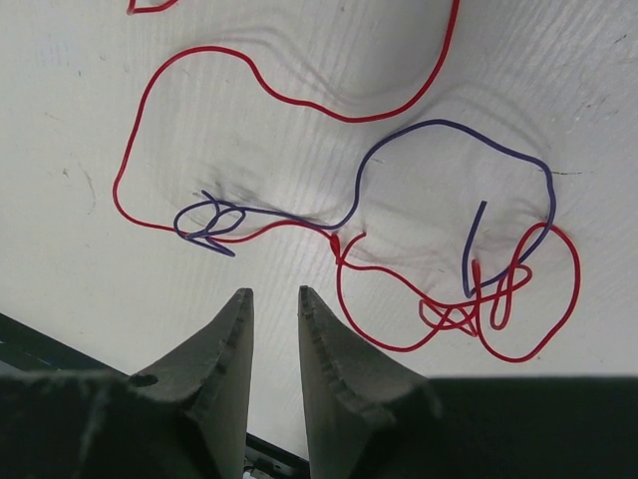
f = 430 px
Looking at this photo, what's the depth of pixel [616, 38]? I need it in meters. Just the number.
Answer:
0.137
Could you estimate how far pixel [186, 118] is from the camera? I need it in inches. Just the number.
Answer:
7.6
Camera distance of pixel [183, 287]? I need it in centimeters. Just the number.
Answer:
27.9
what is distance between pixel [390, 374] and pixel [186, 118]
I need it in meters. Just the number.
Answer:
0.159
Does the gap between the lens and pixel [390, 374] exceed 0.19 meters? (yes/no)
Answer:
no
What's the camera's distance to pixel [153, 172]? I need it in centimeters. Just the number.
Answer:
21.9
